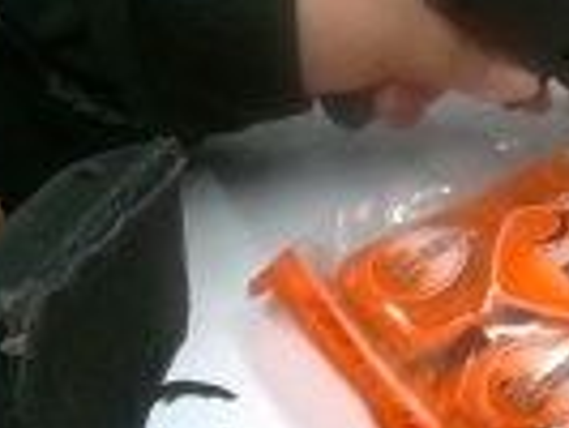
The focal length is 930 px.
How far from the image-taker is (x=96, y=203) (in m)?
0.085

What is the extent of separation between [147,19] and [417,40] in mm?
96

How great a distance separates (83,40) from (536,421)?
0.201 meters

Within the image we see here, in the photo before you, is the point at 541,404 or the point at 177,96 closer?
the point at 541,404

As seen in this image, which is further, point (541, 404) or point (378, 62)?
point (378, 62)

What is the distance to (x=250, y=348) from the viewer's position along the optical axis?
13.56 inches

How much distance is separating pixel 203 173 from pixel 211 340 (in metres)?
0.102

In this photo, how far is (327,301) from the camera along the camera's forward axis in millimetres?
328

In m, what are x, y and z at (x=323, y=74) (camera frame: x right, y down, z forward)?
(0.015, -0.052, 0.346)

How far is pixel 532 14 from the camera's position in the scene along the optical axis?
0.991 feet

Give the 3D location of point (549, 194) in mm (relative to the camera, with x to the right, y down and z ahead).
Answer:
(99, -7, 338)

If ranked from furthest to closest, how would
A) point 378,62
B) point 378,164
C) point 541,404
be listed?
point 378,164 → point 378,62 → point 541,404

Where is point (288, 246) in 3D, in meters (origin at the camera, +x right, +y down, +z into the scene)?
(0.003, 0.012, 0.381)

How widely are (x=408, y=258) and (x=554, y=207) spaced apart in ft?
0.188

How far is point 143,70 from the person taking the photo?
0.342 m

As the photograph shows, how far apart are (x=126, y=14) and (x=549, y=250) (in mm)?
169

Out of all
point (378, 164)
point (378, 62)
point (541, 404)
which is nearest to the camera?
point (541, 404)

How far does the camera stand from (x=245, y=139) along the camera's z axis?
0.444 metres

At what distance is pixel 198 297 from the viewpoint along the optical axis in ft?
1.219

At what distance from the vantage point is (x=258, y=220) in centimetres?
39.8

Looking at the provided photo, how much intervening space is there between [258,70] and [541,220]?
0.116 meters

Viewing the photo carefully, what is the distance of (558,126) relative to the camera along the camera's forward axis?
1.293ft
